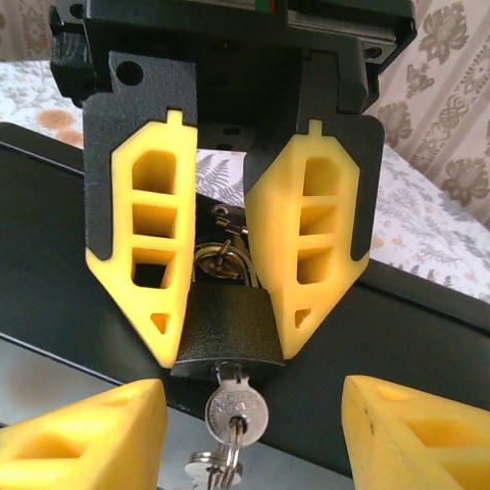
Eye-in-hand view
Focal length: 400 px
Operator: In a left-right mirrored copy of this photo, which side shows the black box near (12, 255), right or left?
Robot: right
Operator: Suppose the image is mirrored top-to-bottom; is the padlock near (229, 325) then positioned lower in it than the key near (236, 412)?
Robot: yes
